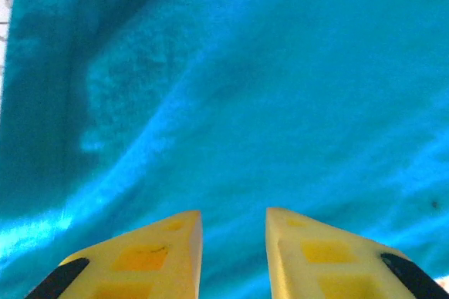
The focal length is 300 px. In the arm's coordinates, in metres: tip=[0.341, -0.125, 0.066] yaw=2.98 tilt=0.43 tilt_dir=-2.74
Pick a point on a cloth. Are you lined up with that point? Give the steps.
Cloth: pixel (227, 73)
Spot straight below the gripper: (196, 169)
Error right in the picture ≈ 0.015 m
Error up in the picture ≈ 0.042 m
Picture right, in the arm's axes = (cos(yaw), sin(yaw)) = (cos(2.98), sin(2.98)) = (-0.987, 0.161)
Picture up, in the arm's axes = (-sin(yaw), cos(yaw)) = (-0.161, -0.987)
Move = error right × picture right + error up × picture up = 0.015 × (-0.987, 0.161) + 0.042 × (-0.161, -0.987) = (-0.022, -0.039) m
Target = tip + move = (0.341, -0.125) + (-0.022, -0.039) = (0.319, -0.164) m
Length of the move = √((-0.022)² + (-0.039)²) = 0.045 m
Lined up (within 0.02 m)? 0.045 ≥ 0.02, so no
